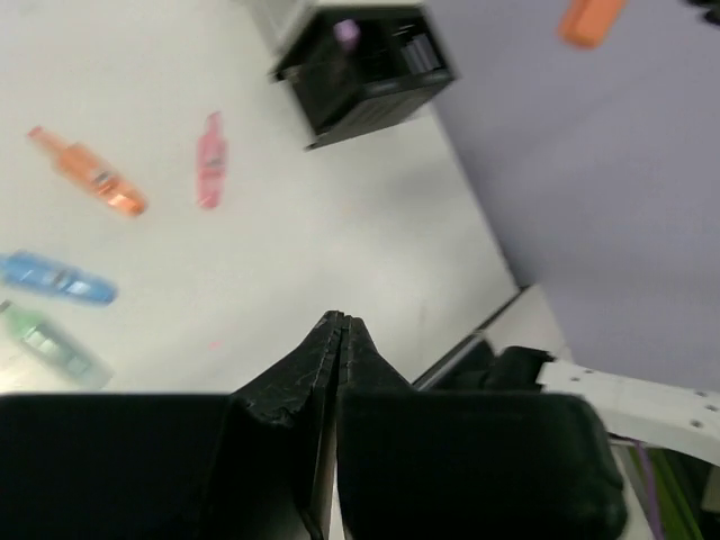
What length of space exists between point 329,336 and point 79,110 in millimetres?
453

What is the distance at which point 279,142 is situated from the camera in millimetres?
562

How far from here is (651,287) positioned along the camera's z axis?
0.666 meters

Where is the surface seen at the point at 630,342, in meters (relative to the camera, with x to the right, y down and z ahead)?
(0.447, 0.113, 0.722)

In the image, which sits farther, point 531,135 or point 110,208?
point 531,135

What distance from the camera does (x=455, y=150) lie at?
2.660 ft

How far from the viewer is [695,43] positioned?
1.725 feet

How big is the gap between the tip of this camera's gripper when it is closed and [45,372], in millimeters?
349

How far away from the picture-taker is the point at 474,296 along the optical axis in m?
0.711

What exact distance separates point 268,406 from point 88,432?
0.041 metres

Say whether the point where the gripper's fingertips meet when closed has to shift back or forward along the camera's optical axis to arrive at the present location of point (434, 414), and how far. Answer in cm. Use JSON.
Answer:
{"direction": "back", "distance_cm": 11.6}

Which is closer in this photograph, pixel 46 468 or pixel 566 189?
pixel 46 468

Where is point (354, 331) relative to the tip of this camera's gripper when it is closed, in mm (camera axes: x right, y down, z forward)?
(5, -1, -25)

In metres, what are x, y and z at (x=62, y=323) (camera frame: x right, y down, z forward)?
(-0.263, 0.044, 0.386)

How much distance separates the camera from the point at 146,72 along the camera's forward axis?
483 millimetres

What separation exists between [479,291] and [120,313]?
523 millimetres

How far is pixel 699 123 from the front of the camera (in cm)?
55.2

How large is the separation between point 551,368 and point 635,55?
423 mm

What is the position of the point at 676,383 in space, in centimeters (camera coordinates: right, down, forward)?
(50.5, 17.4, 69.6)

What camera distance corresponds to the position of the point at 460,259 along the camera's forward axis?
714 millimetres

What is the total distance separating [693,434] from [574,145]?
0.433 m

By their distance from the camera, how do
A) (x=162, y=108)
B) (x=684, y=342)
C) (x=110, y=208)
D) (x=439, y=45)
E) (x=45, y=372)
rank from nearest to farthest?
(x=45, y=372) → (x=110, y=208) → (x=162, y=108) → (x=439, y=45) → (x=684, y=342)

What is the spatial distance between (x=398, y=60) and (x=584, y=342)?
1.884ft

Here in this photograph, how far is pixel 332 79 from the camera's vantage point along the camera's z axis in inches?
20.28

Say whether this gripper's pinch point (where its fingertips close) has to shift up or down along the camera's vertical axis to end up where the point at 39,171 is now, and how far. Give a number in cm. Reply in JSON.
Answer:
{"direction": "up", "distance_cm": 11.1}

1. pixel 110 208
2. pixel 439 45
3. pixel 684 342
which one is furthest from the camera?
pixel 684 342

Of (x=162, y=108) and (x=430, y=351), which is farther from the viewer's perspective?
(x=430, y=351)
